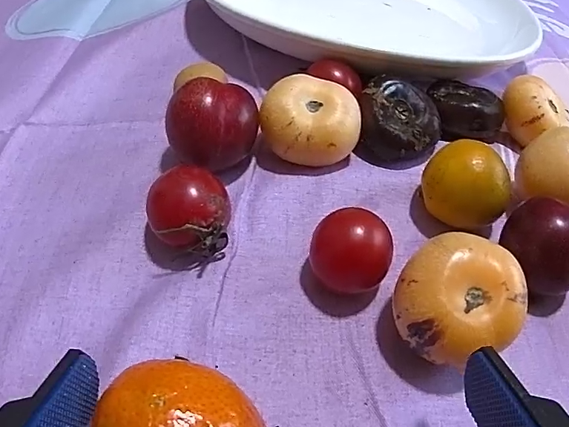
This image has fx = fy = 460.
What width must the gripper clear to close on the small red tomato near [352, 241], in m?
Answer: about 0.028 meters
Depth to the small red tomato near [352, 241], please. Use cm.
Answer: about 15.1 centimeters
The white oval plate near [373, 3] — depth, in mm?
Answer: about 330 millimeters
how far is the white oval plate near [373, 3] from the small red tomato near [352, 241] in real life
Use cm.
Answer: about 26.0 centimeters
